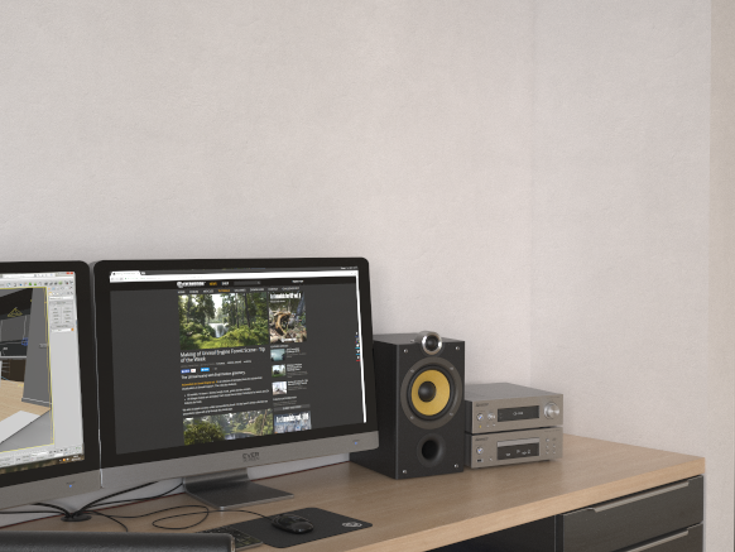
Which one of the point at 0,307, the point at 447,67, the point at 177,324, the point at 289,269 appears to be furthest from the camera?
the point at 447,67

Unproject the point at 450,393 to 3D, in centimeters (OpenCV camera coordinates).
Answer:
(20, 29, 278)

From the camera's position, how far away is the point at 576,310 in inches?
130

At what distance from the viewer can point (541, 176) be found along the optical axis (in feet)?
11.1

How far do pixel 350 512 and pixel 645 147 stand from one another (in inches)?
54.3

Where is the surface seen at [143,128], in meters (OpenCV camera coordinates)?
(-0.49, -0.33, 2.47)

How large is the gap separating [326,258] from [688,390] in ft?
3.60

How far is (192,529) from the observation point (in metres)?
2.26

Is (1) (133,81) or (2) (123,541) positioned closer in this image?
(2) (123,541)

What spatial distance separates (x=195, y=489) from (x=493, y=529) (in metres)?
0.68

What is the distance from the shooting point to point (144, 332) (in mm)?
2354

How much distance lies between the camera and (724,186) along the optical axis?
302 centimetres

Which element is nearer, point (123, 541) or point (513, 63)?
point (123, 541)

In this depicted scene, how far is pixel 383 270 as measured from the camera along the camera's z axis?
118 inches

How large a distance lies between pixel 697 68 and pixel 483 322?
36.7 inches

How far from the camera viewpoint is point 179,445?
94.0 inches

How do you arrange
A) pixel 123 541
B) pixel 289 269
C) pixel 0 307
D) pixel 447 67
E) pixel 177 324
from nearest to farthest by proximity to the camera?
pixel 123 541 → pixel 0 307 → pixel 177 324 → pixel 289 269 → pixel 447 67

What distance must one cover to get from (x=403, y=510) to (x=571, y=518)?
0.44m

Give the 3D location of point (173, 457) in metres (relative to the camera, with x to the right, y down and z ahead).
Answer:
(-0.41, 0.38, 2.38)

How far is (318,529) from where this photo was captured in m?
2.26

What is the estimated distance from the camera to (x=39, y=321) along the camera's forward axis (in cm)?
219

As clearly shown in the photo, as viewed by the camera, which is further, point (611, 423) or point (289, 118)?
point (611, 423)

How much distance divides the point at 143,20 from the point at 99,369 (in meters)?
0.77
